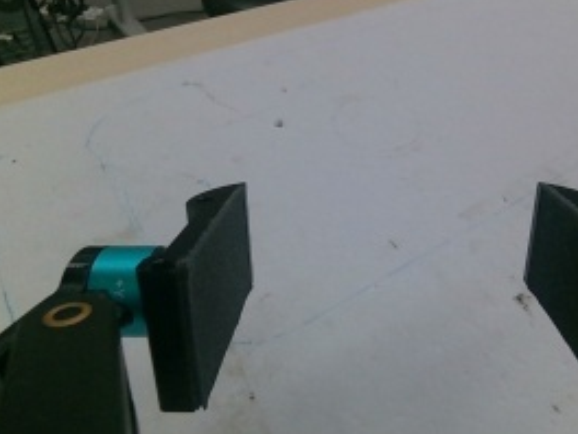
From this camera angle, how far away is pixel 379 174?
23.9cm

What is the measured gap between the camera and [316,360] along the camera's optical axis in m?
0.174

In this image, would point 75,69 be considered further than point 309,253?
Yes

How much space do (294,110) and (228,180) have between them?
6.6 cm

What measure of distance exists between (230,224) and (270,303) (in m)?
0.098

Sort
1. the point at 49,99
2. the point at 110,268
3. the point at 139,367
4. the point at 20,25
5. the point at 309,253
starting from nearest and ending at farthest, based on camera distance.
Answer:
the point at 110,268, the point at 139,367, the point at 309,253, the point at 49,99, the point at 20,25

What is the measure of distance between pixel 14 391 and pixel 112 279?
0.028 meters

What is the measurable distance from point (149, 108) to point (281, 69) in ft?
0.280

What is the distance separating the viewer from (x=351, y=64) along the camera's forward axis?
31.0cm

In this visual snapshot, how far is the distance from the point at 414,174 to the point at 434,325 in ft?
0.283

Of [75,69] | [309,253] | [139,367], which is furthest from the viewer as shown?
[75,69]

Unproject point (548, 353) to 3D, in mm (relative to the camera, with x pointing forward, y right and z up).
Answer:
(170, 98, -52)

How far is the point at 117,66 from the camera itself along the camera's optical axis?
31.4 centimetres

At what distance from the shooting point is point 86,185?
0.791ft

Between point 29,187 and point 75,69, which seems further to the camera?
point 75,69

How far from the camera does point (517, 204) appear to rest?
0.726ft

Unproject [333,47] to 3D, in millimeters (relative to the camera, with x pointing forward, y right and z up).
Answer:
(326, 31, 117)

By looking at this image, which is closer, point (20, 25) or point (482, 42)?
point (482, 42)

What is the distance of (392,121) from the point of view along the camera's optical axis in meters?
0.268

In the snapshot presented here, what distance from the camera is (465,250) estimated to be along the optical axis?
0.671ft

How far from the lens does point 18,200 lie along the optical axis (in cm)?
23.6

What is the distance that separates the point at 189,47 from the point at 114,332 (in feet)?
0.967

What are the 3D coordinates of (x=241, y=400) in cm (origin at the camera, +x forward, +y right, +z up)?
(16.7, -1.6, -6.3)
